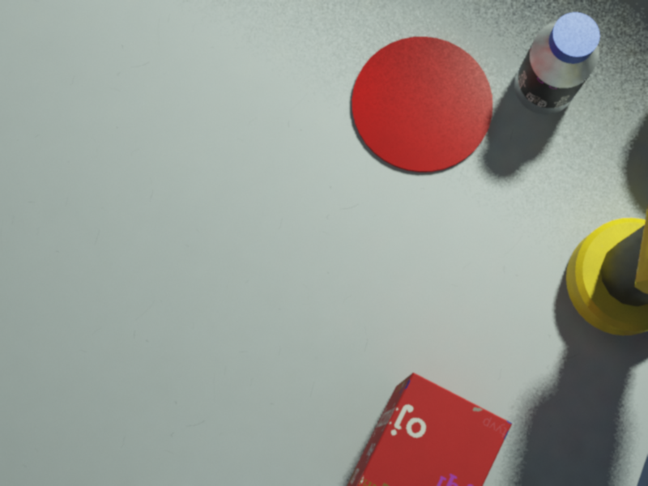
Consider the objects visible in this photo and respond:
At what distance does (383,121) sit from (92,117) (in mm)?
211

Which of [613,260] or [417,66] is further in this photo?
[417,66]

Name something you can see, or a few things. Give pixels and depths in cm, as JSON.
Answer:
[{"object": "coaster", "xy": [422, 104], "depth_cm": 76.8}]

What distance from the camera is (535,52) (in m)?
0.706

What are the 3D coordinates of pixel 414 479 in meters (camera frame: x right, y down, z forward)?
(0.050, 0.131, 0.587)

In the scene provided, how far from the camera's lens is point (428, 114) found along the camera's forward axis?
76.7cm

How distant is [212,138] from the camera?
76.7 centimetres

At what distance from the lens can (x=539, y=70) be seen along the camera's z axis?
70.7 centimetres

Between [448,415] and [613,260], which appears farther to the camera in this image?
[613,260]

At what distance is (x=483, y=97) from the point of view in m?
0.769

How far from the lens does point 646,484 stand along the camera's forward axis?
0.701m

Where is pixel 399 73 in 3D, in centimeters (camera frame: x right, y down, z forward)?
(5.5, -12.4, 77.3)

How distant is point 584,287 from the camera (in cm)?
71.2

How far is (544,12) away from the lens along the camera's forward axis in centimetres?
78.6

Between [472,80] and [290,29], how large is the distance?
0.139 metres

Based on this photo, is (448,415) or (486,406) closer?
(448,415)

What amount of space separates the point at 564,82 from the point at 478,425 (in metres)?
0.248

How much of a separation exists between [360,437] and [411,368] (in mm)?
60
